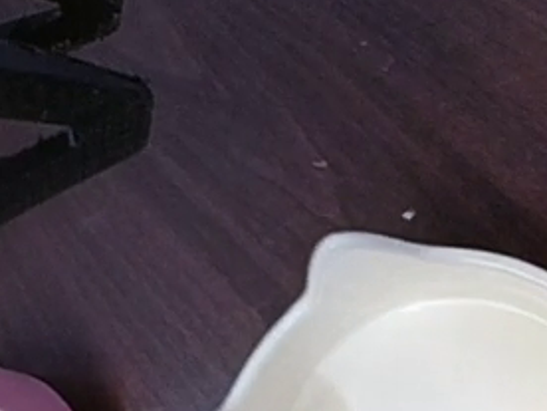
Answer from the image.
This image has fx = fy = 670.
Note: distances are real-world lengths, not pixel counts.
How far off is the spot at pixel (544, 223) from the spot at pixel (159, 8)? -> 20.4 centimetres
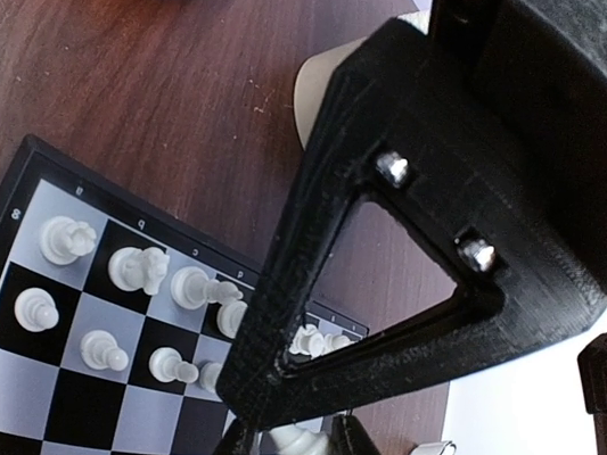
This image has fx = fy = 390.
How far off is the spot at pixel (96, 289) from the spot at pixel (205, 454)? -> 10.3 centimetres
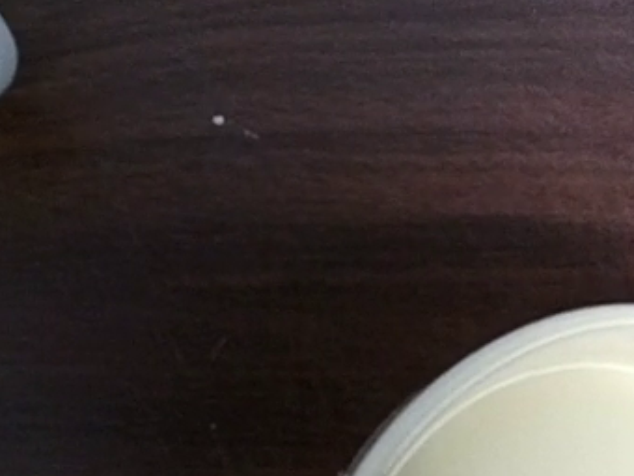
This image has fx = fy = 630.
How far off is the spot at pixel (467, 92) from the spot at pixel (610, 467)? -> 9.9 centimetres
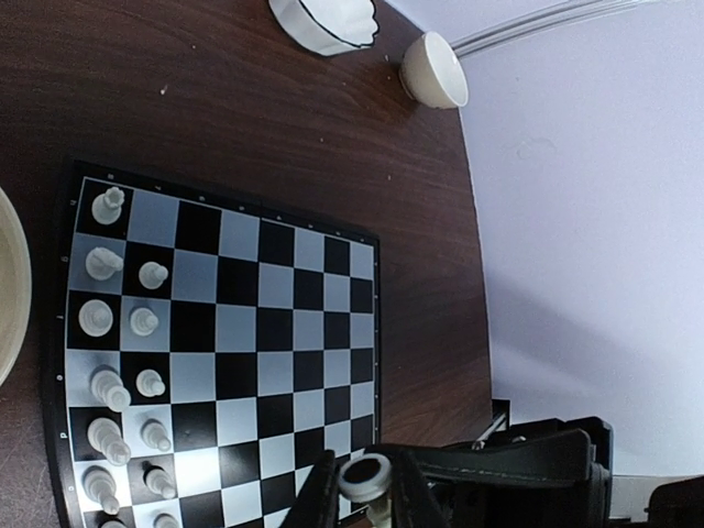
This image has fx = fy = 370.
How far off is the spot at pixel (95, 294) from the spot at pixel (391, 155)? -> 35.2 centimetres
